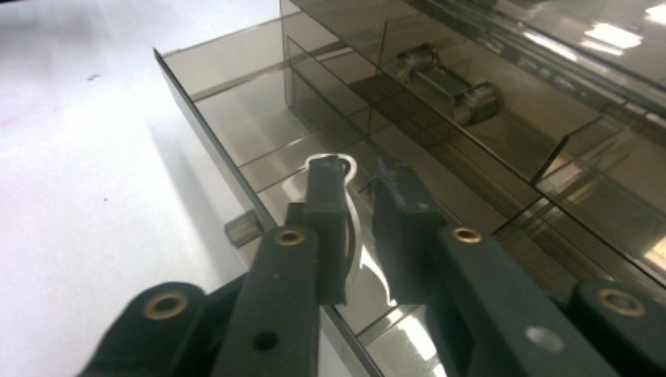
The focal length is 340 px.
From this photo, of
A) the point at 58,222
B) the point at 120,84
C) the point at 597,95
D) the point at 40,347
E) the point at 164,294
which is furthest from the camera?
the point at 120,84

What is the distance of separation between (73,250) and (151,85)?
13.5 centimetres

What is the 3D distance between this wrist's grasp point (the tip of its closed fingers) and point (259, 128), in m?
0.123

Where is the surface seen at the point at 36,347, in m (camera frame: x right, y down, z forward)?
(-0.112, 0.060, 0.128)

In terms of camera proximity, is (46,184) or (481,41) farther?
(46,184)

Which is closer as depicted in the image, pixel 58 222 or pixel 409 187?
pixel 409 187

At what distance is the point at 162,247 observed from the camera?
0.159 m

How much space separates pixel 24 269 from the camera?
0.148 meters

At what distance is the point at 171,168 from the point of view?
191 mm

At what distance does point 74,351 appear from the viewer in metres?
0.128

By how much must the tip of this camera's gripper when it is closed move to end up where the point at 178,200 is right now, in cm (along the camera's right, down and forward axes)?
(-8.9, 0.0, 6.5)

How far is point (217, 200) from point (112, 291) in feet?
0.200

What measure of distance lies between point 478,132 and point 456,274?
6.1 centimetres

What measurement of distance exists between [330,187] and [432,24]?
65 millimetres

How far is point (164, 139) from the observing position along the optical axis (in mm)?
207

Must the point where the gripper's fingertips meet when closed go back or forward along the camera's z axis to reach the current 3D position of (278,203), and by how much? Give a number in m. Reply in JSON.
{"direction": "forward", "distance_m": 0.065}

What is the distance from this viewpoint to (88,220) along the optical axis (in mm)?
166

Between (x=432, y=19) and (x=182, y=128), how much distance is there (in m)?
0.166

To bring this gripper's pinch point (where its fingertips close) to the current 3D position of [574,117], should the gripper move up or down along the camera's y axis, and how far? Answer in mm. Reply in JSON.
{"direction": "up", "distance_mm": 24}

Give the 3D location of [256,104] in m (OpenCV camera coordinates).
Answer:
(-0.048, -0.053, 0.218)

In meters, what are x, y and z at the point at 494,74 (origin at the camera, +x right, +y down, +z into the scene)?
(0.046, -0.033, 0.098)

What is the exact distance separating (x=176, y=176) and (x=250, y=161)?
0.041 metres

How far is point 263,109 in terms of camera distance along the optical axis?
0.219 meters

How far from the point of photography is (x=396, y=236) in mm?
80

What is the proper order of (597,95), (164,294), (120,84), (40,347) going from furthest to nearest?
1. (120,84)
2. (40,347)
3. (597,95)
4. (164,294)

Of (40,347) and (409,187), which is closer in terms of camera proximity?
(409,187)

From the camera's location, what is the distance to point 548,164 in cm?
9.4
